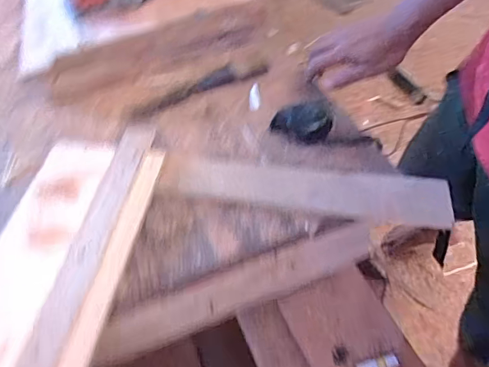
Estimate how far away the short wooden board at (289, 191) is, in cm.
51.2
